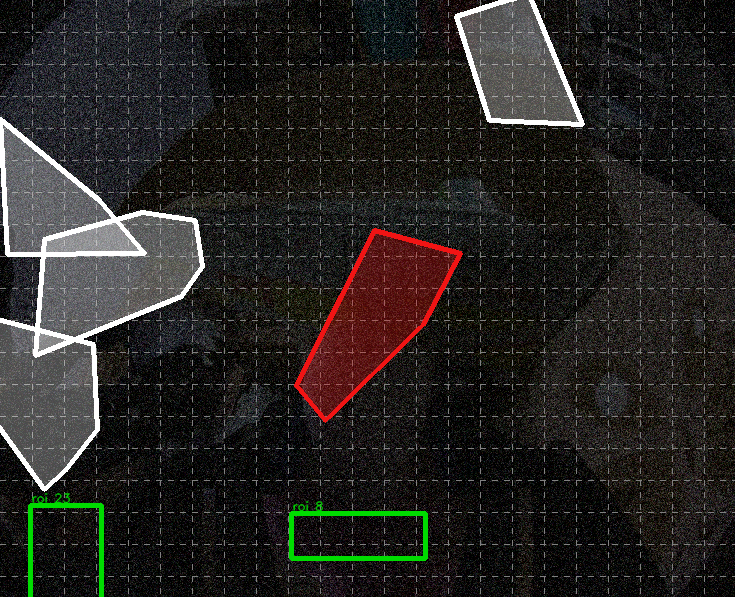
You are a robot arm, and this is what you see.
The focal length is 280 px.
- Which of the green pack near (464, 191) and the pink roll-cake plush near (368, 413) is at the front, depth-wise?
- the pink roll-cake plush
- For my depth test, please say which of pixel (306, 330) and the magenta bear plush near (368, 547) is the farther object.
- pixel (306, 330)
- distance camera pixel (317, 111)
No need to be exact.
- 176 mm
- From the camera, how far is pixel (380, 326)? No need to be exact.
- 131 mm
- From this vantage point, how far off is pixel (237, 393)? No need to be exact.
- 134 mm
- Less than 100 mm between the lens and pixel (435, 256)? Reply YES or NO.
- YES
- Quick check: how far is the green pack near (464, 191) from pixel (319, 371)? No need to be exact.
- 109 mm
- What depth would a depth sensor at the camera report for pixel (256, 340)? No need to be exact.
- 187 mm
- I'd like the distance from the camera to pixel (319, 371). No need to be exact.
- 103 mm
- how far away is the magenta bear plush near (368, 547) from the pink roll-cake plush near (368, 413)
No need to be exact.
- 62 mm
